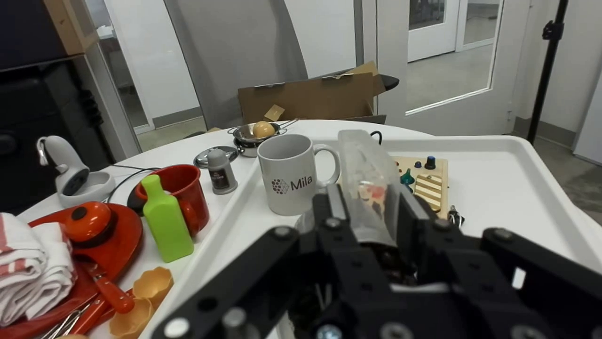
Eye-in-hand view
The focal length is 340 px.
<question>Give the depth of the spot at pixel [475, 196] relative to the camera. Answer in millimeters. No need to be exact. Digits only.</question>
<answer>514</answer>
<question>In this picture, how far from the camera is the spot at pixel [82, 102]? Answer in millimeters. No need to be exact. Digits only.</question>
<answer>1067</answer>
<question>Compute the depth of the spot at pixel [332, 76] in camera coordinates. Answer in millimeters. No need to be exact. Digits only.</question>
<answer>1116</answer>
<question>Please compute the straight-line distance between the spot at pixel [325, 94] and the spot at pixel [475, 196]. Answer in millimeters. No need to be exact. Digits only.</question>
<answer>717</answer>
